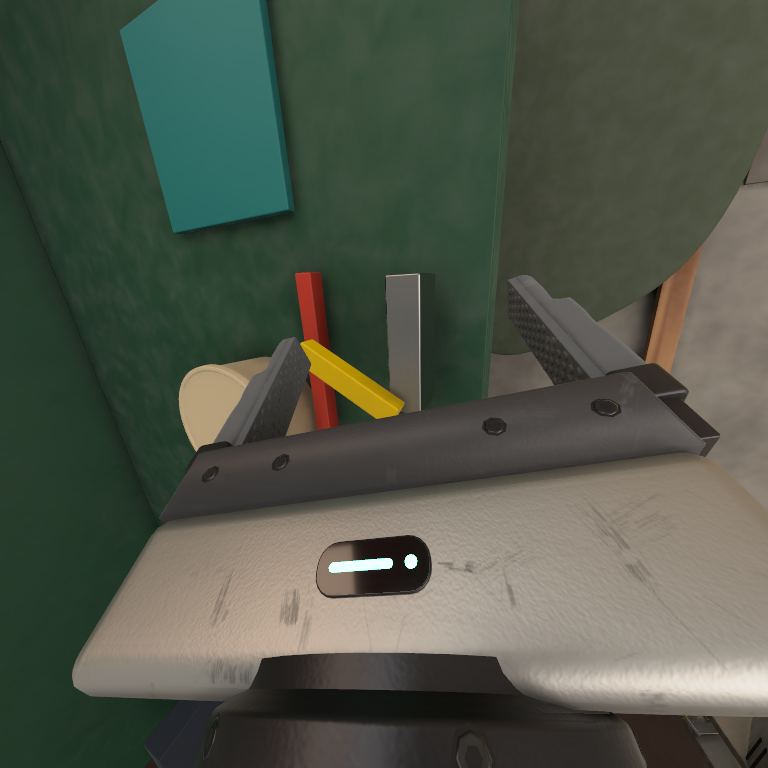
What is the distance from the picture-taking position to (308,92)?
272mm

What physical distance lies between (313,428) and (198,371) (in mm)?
157

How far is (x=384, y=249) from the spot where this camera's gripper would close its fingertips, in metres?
0.178

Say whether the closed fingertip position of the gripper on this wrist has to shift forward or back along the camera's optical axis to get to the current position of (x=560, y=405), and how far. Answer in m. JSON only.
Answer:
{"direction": "back", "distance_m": 0.092}

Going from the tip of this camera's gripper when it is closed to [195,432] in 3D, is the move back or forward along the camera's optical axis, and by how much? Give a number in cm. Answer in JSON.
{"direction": "forward", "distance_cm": 24.4}

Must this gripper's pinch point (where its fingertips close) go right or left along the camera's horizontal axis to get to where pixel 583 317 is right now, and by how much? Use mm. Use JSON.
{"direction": "right", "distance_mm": 60}

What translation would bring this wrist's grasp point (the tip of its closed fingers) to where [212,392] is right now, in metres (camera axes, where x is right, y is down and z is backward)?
(-0.220, 0.041, -0.197)

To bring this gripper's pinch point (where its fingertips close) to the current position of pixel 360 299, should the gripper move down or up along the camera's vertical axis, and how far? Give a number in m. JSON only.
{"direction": "up", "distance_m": 0.066}

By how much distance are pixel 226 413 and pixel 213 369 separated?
5.8 cm

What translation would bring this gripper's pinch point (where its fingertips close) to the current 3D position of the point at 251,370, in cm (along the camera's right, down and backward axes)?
(-17.2, 1.4, -19.8)

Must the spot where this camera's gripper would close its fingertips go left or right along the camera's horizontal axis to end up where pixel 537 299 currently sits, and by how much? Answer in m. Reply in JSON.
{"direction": "right", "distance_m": 0.053}

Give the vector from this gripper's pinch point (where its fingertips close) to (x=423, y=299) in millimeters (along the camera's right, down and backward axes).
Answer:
(24, -37, -75)

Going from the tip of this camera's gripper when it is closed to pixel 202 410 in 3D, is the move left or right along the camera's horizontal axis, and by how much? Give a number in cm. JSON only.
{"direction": "left", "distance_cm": 24.6}

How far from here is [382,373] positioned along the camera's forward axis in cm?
33.9

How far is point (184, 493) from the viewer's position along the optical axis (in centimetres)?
7.0

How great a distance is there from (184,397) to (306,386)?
0.162m

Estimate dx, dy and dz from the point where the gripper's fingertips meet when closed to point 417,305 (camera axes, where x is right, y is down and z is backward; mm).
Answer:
(19, -31, -70)

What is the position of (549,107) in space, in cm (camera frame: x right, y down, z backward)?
(46.2, -77.1, -78.1)

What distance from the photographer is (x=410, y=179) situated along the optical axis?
0.852 feet

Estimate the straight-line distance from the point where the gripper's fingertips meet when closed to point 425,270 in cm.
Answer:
15.9
